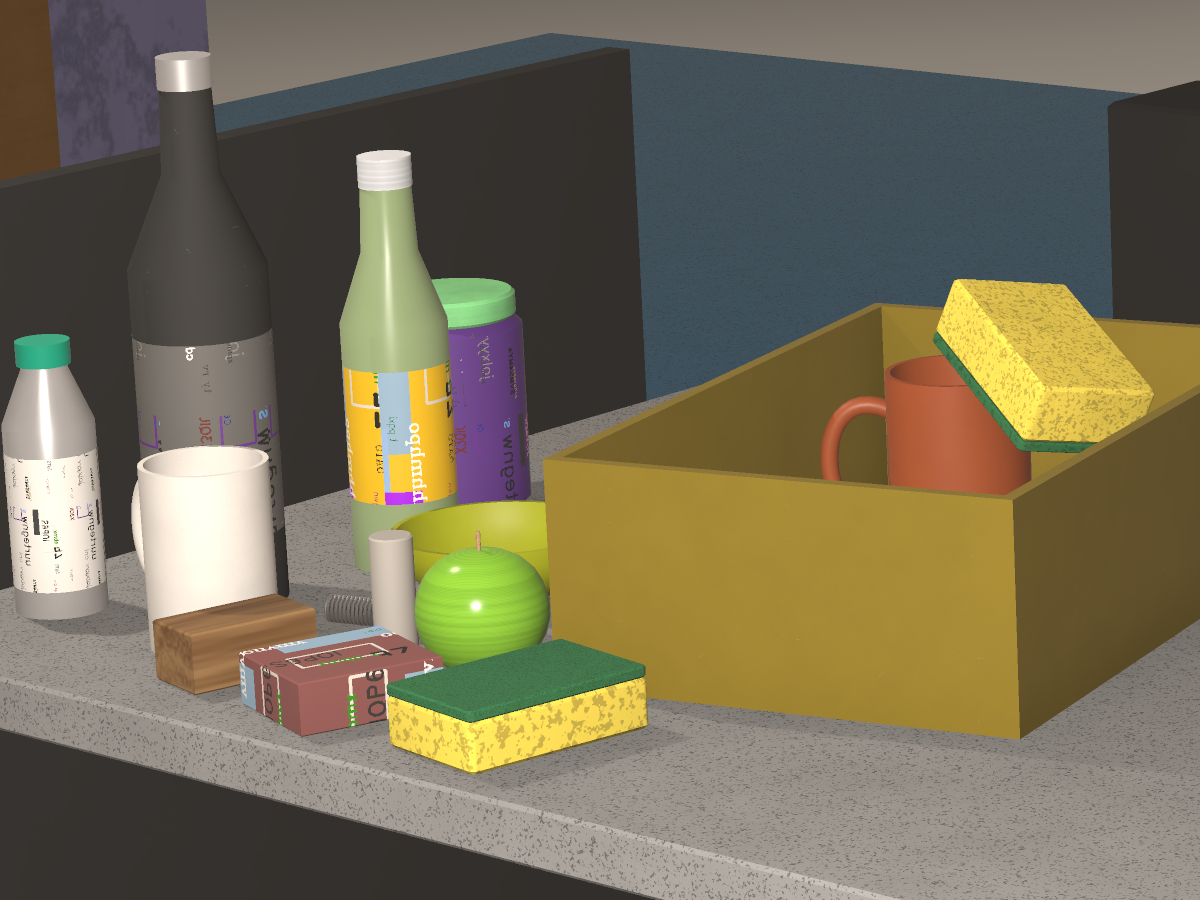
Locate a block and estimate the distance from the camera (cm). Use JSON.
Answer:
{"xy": [220, 638], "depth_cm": 261.1}

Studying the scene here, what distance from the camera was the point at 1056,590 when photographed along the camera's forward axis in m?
2.490

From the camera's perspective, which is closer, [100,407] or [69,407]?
[69,407]

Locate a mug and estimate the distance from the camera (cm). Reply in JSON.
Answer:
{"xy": [203, 528], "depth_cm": 265.4}

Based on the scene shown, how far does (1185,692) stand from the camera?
2.528 meters

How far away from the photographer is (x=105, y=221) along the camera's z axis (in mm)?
3143

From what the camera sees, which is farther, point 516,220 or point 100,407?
point 516,220

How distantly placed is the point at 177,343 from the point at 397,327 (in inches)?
5.24

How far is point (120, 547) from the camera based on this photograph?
3187 mm

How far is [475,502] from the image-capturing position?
2921 millimetres

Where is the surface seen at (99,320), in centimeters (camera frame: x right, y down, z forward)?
(-31.0, -8.0, 315.0)

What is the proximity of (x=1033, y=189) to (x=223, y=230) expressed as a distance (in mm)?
4868

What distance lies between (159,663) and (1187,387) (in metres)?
0.591

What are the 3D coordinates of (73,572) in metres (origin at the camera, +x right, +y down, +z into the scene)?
(-0.286, 0.067, 2.760)

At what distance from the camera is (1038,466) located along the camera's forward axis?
2.847 meters

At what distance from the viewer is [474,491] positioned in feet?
9.579

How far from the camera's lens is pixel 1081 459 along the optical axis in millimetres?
2507

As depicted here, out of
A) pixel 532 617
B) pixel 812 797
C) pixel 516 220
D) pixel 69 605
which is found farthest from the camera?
pixel 516 220

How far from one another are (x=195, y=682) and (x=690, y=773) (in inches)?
11.98
